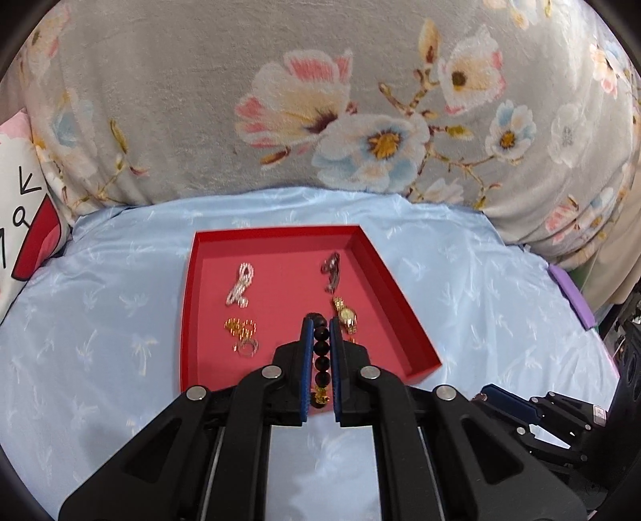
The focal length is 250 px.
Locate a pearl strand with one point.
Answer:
[239, 285]

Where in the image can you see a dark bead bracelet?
[321, 353]

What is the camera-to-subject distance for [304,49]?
0.253 meters

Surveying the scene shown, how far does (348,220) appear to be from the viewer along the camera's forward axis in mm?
416

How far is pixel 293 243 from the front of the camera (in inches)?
14.11

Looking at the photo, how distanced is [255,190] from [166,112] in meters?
0.226

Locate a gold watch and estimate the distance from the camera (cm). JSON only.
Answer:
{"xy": [345, 316], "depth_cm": 28.3}

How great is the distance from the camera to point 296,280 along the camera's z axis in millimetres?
330

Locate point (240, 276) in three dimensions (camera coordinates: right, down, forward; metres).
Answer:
(-0.102, 0.021, 0.301)

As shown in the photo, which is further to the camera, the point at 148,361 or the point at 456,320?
the point at 456,320

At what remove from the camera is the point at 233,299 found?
28.0 cm

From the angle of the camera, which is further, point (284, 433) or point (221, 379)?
point (221, 379)

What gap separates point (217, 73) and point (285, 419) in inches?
15.59

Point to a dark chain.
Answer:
(331, 271)

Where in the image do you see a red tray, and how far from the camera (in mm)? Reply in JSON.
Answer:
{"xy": [277, 241], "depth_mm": 348}

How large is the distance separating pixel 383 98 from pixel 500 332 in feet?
1.400

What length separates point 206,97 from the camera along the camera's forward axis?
0.921ft

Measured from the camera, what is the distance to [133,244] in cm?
30.5

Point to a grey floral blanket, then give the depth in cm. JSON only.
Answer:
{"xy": [321, 100], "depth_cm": 32.6}

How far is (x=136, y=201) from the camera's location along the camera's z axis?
37.5 cm

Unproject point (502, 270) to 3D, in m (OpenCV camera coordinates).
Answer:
(0.411, 0.023, 0.447)

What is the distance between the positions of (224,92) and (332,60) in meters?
0.166
